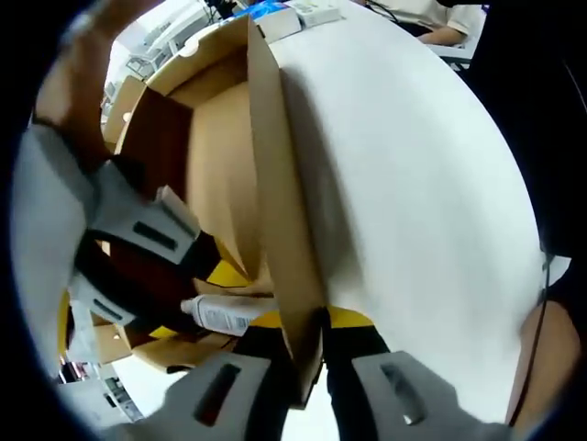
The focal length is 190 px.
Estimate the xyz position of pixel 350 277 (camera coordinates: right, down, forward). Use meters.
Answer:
(0.032, 0.042, 0.136)

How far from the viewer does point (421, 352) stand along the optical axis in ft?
0.369

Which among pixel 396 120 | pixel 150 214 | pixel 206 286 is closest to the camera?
pixel 150 214

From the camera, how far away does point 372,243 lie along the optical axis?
135mm

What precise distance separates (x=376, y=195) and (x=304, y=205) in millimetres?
56

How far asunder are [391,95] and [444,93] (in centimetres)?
6.8

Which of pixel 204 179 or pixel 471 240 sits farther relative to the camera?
pixel 204 179

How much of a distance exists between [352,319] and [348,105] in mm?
171

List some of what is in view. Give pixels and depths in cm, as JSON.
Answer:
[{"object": "shoe box", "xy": [275, 211], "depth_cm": 8.4}, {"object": "white tabletop", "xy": [413, 183], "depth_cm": 13.3}]

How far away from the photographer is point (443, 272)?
4.69 inches

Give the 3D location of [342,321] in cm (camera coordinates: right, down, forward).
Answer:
(1.7, 5.0, 8.7)

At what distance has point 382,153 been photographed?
5.56 inches

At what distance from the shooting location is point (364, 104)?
15.0 centimetres

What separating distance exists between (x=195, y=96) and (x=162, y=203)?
0.197 m

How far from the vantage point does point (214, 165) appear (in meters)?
0.179

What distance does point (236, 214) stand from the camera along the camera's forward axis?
164 millimetres

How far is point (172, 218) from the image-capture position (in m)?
0.084

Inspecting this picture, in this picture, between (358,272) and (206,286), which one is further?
(206,286)
